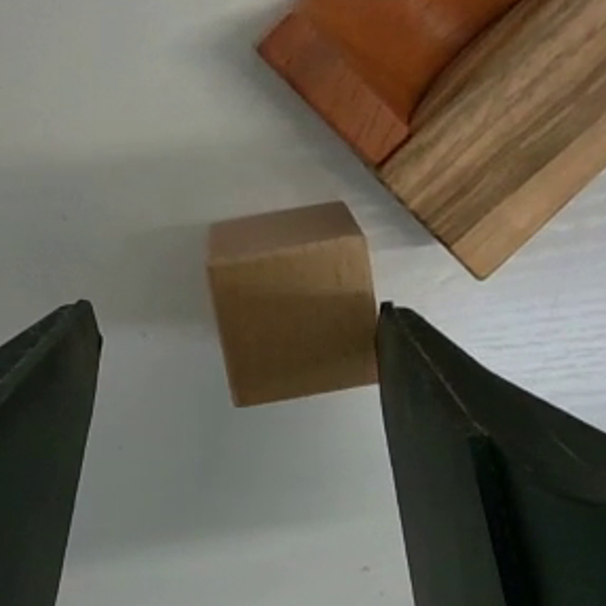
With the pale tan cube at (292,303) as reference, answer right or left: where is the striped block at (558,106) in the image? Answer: right
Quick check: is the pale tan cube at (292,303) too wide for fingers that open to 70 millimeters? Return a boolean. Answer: False
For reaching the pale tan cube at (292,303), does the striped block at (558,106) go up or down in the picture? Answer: down
